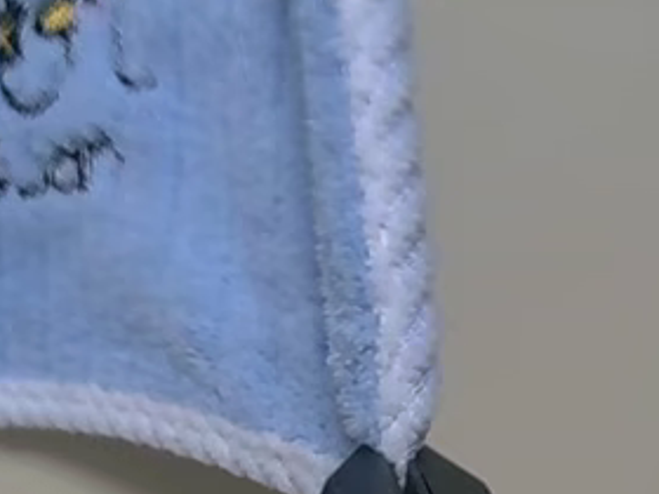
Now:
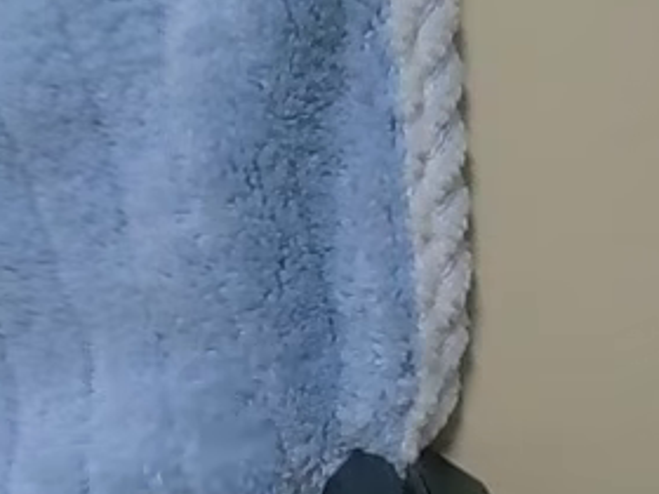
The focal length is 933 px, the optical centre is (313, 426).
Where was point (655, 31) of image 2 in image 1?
out of view
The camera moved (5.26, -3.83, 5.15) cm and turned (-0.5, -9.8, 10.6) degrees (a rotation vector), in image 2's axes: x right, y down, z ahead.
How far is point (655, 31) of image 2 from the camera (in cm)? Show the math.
In image 1: out of view, so can't triangulate
Depth: about 11.6 cm
